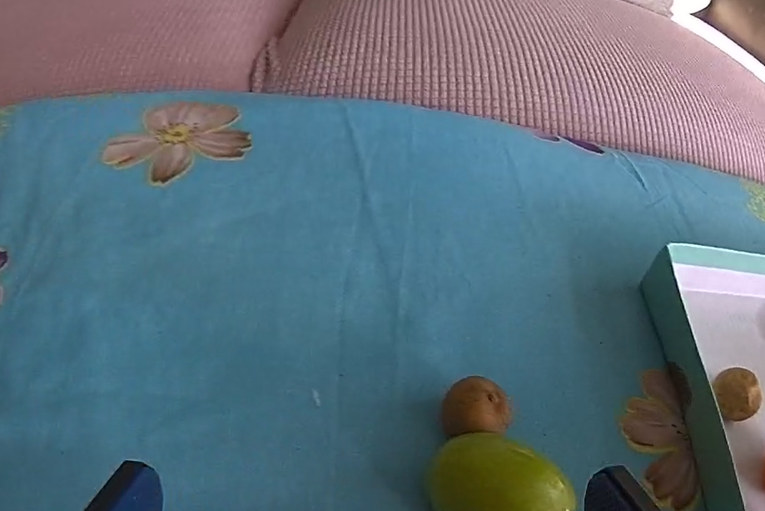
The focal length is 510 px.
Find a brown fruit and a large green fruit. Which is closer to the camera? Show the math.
Brown fruit: at (478, 403), depth ≈ 17.4 cm
Large green fruit: at (506, 501), depth ≈ 14.4 cm
Depths: 14.4 < 17.4
Closer to the camera: large green fruit
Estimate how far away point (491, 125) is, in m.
0.307
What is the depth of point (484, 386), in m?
0.179
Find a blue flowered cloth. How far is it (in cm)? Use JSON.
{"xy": [237, 294], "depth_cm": 21.3}
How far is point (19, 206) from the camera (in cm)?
23.0
